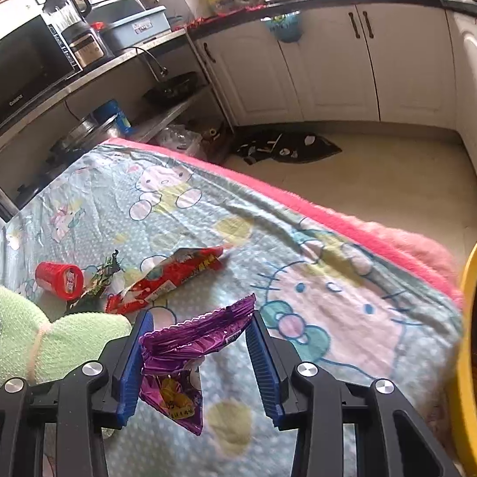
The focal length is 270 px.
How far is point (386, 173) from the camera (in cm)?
89.9
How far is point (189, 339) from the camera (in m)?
0.105
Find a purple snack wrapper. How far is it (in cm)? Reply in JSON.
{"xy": [173, 352], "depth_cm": 10.4}
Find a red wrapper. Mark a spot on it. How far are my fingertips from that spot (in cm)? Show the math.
Where the fingertips would meet: at (201, 325), depth ≈ 12.9 cm
Red wrapper: at (185, 262), depth ≈ 19.8 cm
Ahead = object depth - fingertip depth = 19.8 - 12.9 = 6.9 cm
Right of the fingertips ≈ -1.1 cm
Down from the fingertips ≈ -2.8 cm
Straight-line distance = √(ahead² + right² + down²) = √(6.9² + (-1.1)² + (-2.8)²) = 7.5 cm
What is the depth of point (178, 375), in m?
0.115
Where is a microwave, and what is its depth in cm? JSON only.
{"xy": [24, 66], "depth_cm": 53.7}
